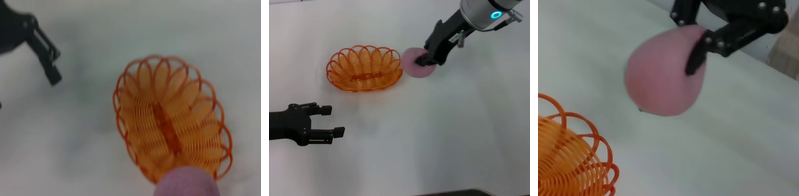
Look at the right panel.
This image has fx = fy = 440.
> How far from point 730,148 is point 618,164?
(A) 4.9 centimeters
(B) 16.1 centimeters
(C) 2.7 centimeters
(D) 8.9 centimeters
(B)
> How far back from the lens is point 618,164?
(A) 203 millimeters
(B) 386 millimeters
(B)
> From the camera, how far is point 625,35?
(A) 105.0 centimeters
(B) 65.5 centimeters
(B)
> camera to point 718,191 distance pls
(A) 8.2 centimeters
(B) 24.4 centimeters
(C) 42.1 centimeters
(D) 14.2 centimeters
(C)
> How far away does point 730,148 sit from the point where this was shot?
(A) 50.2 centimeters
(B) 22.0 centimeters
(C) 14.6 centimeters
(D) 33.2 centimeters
(A)
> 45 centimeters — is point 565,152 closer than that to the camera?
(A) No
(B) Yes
(B)
